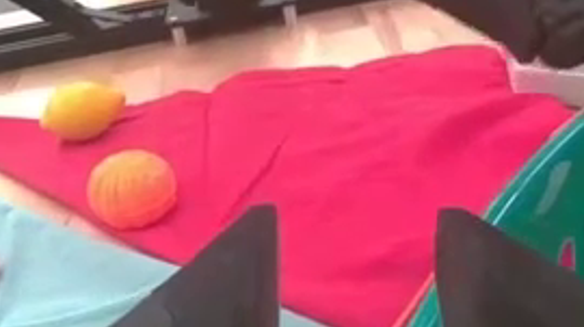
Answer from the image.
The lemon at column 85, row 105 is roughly 0.054 m across.
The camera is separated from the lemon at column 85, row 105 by 0.509 m.
